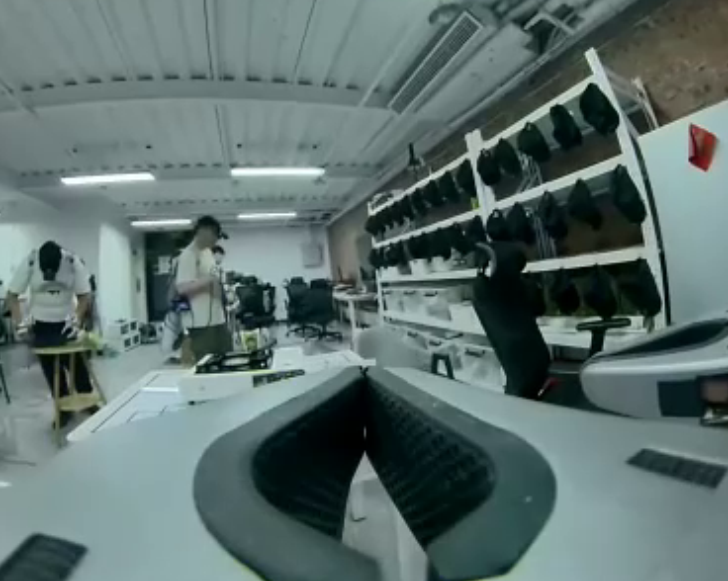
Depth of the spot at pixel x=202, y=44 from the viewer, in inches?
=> 65 in
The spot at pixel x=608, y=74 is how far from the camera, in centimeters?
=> 107 cm
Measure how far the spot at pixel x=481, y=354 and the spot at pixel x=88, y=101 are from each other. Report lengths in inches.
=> 156 in
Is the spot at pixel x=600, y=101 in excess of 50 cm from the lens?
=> yep
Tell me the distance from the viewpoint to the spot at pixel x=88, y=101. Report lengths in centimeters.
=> 167 cm
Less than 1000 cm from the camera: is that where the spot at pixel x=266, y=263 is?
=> yep
